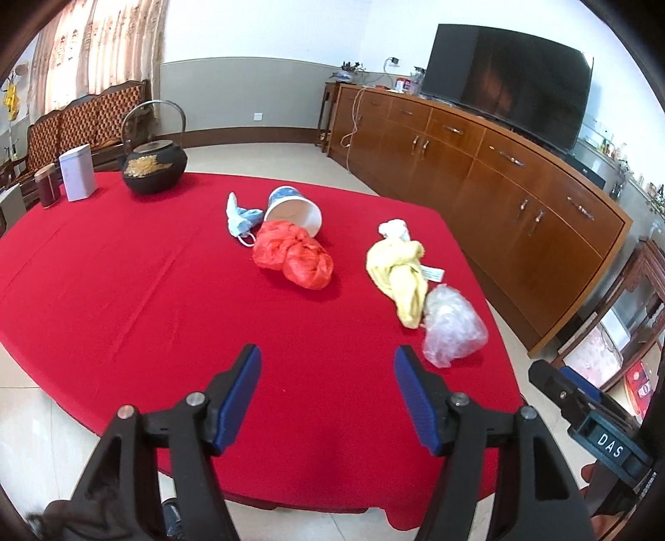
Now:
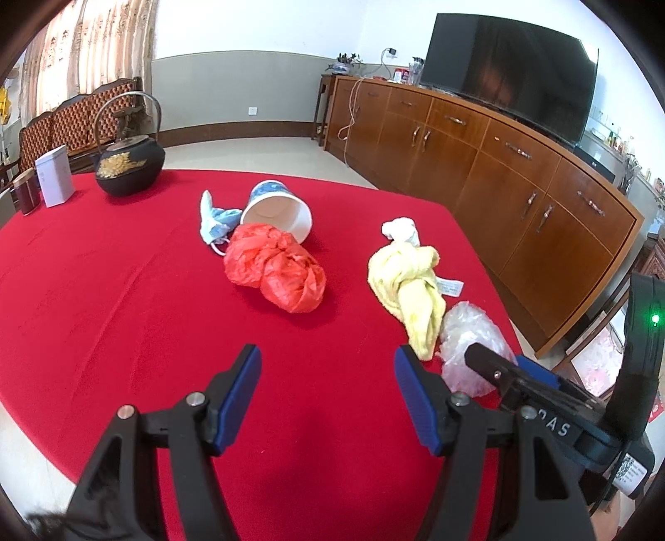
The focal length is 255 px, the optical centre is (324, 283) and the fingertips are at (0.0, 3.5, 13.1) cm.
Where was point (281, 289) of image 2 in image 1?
[300, 269]
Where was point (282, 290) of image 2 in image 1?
[300, 270]
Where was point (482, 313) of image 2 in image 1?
[457, 292]
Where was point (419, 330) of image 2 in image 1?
[404, 302]
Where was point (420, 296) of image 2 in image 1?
[406, 278]
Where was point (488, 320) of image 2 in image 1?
[461, 297]
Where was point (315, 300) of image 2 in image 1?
[325, 279]
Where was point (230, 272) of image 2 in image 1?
[258, 257]
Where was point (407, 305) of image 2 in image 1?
[396, 285]
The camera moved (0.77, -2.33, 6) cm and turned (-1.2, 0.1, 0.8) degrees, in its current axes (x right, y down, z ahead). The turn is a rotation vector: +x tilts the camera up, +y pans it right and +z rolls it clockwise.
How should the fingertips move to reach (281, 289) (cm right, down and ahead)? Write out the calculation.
Same point in image 1: (300, 269)
Lens distortion: small
Without the rotation = (300, 269) rotated by (1.2, -0.1, -0.8) degrees = (299, 264)
Disparity in y = 264 - 289 = -25 px
Pixels from centre = 264 - 283 = -19 px
Depth = (focal length × move down - pixels from centre × move ahead) / disparity = (255 × (-2.33) - (-19) × 6) / (-25) = (-594.15 - (-114)) / (-25) = -480.15 / (-25) = 19.2 cm
Right of the camera = (x - centre x) × depth / focal length = (281 - 324) × 19.2 / 255 = -3.2 cm
Down from the camera = (y - centre y) × depth / focal length = (289 - 283) × 19.2 / 255 = 0.5 cm
From the fingertips = (right, down, depth) - fingertips = (-3.2, 0.5, 19.2) - (0.0, 3.5, 13.1) = (-3.2, -3.0, 6.1) cm
Is that point where the fingertips would close? no
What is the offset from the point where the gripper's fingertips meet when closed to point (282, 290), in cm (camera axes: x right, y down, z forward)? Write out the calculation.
Same point in image 1: (300, 270)
Lens distortion: small
Without the rotation = (300, 270) rotated by (1.2, -0.1, -0.8) degrees = (299, 265)
Disparity in y = 265 - 290 = -25 px
Pixels from centre = 265 - 283 = -18 px
Depth = (focal length × move down - pixels from centre × move ahead) / disparity = (255 × (-2.33) - (-18) × 6) / (-25) = (-594.15 - (-108)) / (-25) = -486.15 / (-25) = 19.4 cm
Right of the camera = (x - centre x) × depth / focal length = (282 - 324) × 19.4 / 255 = -3.2 cm
Down from the camera = (y - centre y) × depth / focal length = (290 - 283) × 19.4 / 255 = 0.5 cm
From the fingertips = (right, down, depth) - fingertips = (-3.2, 0.5, 19.4) - (0.0, 3.5, 13.1) = (-3.2, -3.0, 6.3) cm
Is that point where the fingertips would close? no
